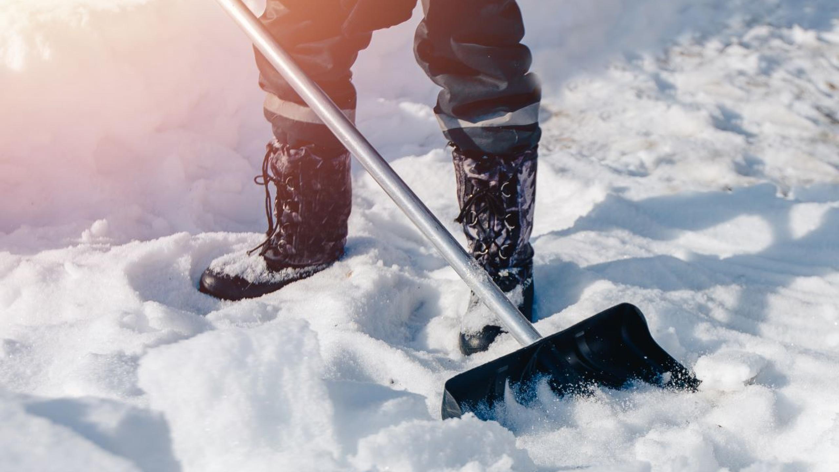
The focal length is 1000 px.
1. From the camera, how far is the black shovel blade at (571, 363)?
Roughly 164.6 cm from the viewpoint.
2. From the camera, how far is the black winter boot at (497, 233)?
Roughly 190.0 cm from the viewpoint.
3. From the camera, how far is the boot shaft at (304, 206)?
Roughly 203.8 cm from the viewpoint.
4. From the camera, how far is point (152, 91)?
Roughly 256.3 cm from the viewpoint.
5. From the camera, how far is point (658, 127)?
Roughly 277.6 cm from the viewpoint.
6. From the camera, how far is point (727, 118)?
Roughly 279.9 cm from the viewpoint.
